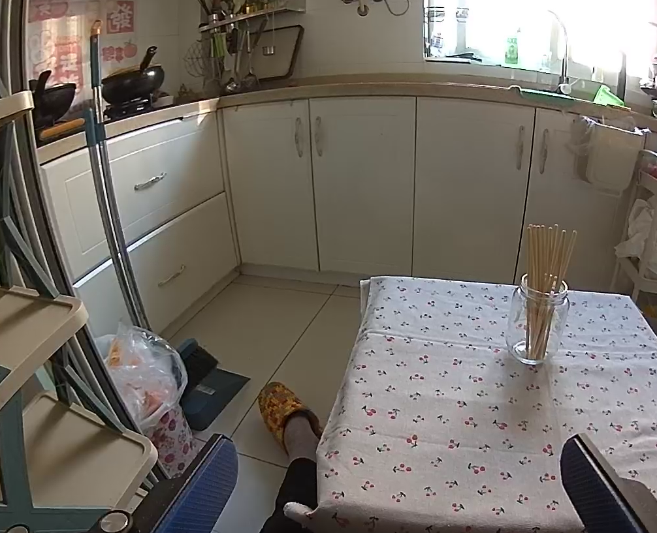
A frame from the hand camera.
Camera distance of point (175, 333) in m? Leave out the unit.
1.39
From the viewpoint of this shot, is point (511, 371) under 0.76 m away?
yes
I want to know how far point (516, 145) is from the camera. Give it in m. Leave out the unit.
1.12
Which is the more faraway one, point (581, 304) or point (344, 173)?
point (344, 173)
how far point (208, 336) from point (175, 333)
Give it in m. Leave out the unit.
0.14
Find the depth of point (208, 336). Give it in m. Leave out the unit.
1.38
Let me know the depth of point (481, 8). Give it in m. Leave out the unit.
1.44
